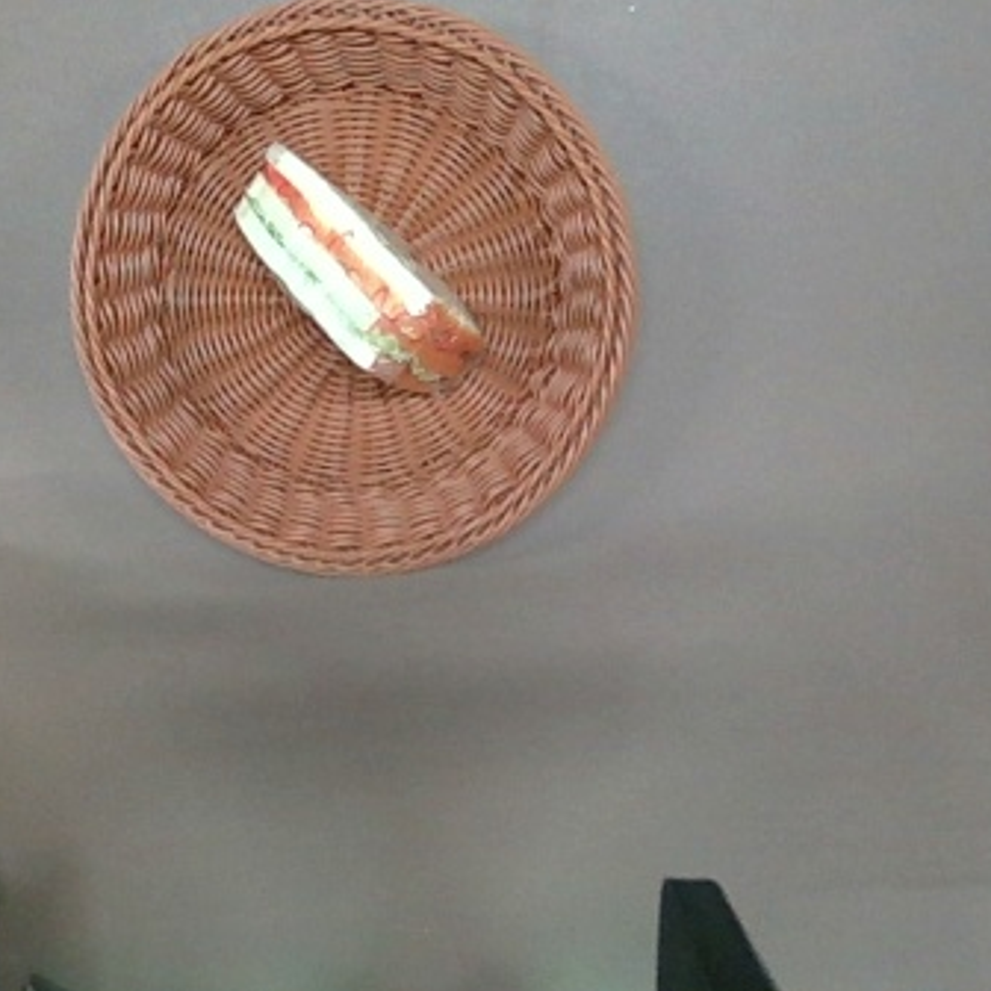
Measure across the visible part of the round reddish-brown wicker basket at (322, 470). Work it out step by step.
True size: about 28.8 cm
Edge pixels: (75, 284), (635, 284)
Apparent size = 635 - 75 = 560 px
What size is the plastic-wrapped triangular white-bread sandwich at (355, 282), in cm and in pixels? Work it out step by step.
True size: about 14.3 cm
Edge pixels: (252, 184), (455, 377)
Apparent size = sqrt((455 - 252)^2 + (377 - 184)^2) = 280 px
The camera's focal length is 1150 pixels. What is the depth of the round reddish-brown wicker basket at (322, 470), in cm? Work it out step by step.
Depth = focal length * true size / apparent size = 1150 * 28.8 / 560 = 59.1 cm
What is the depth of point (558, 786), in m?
0.709
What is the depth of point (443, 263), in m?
0.625
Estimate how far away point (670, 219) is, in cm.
63.1
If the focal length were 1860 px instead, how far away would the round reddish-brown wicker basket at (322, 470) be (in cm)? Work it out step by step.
Depth = focal length * true size / apparent size = 1860 * 28.8 / 560 = 95.7 cm
